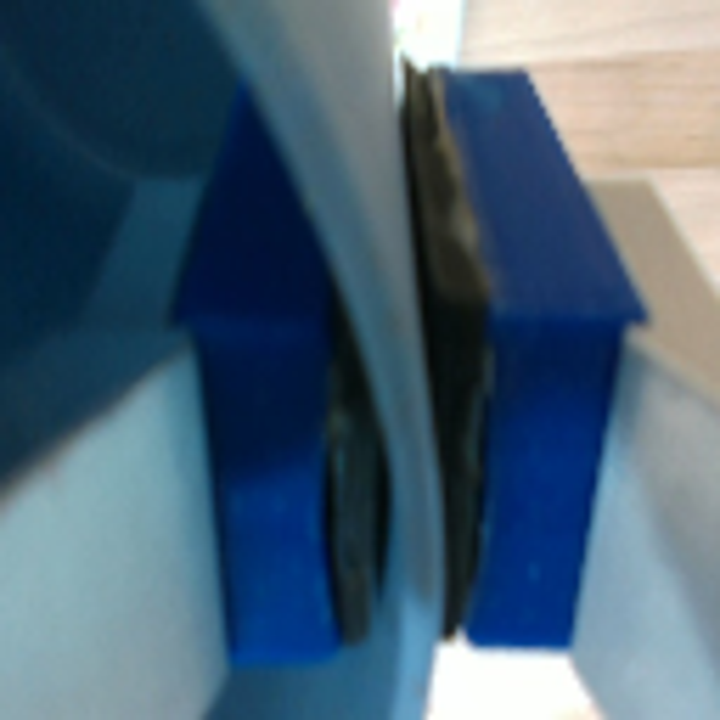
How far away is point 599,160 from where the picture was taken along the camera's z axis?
0.28 meters
